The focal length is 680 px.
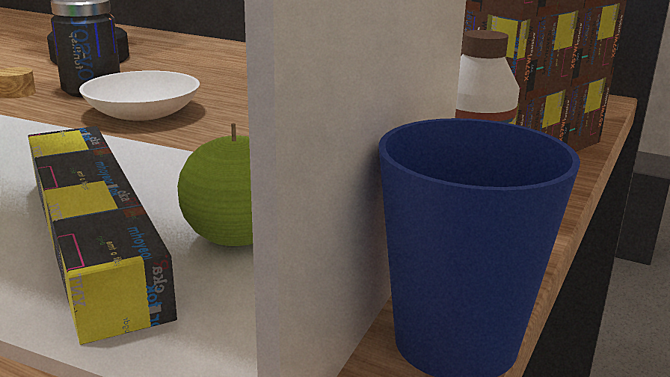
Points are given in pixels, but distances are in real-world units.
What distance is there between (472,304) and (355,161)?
0.079 m

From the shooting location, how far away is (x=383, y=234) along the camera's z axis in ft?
1.130

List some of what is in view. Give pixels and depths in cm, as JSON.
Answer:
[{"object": "cup", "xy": [469, 237], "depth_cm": 27.3}, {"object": "bowl", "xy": [140, 90], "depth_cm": 69.7}, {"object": "box", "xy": [101, 237], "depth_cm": 33.6}, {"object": "cylinder", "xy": [16, 82], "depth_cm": 69.6}]

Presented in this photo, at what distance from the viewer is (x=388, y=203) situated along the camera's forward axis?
11.71 inches

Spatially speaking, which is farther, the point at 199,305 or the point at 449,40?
the point at 449,40

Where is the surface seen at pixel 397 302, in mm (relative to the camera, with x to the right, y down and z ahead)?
(29, 53, 319)

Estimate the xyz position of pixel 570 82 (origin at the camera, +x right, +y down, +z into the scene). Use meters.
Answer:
(0.188, -0.084, 0.545)

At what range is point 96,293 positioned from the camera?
1.024ft

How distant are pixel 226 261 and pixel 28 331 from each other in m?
0.110

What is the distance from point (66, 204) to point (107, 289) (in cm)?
7.8

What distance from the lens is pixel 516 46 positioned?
48.3cm

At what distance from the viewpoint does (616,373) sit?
5.840 ft

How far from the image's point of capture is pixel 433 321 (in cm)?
30.2

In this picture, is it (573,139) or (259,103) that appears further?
(573,139)

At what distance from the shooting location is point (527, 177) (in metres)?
0.329

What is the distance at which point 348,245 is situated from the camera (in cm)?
29.9

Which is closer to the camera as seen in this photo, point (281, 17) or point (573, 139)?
point (281, 17)

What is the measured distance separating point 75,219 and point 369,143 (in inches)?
6.41
